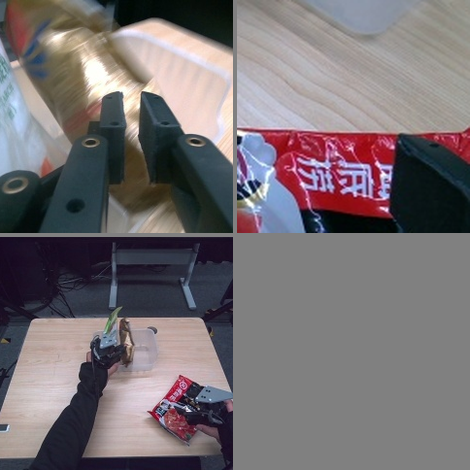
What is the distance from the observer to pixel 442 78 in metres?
0.286

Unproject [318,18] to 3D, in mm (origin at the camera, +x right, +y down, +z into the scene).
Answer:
(-29, -77, 288)

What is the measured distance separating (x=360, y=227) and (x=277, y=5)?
19.5 cm

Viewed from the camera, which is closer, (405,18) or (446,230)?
(446,230)

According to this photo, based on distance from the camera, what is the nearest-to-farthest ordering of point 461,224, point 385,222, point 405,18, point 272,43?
point 461,224 < point 385,222 < point 272,43 < point 405,18

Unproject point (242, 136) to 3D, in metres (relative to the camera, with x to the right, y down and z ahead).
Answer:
(-0.052, 0.010, 0.162)

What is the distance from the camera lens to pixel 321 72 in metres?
0.252

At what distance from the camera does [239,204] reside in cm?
14.6

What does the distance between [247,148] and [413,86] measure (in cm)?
14.5

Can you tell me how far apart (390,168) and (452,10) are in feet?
0.684

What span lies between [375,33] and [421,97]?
0.067 m

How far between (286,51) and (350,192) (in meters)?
0.126

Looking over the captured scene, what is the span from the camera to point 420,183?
0.091 meters

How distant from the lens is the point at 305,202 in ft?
0.518

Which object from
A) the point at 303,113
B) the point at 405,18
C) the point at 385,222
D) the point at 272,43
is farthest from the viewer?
the point at 405,18

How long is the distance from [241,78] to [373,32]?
110 mm

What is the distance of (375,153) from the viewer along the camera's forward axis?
0.613ft

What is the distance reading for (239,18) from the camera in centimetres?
26.2

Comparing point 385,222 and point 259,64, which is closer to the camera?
point 385,222

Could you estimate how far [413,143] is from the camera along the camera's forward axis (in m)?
0.099

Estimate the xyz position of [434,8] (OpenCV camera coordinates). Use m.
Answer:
(0.066, -0.092, 0.340)

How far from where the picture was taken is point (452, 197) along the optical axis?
80 millimetres

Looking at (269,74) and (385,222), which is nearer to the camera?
(385,222)
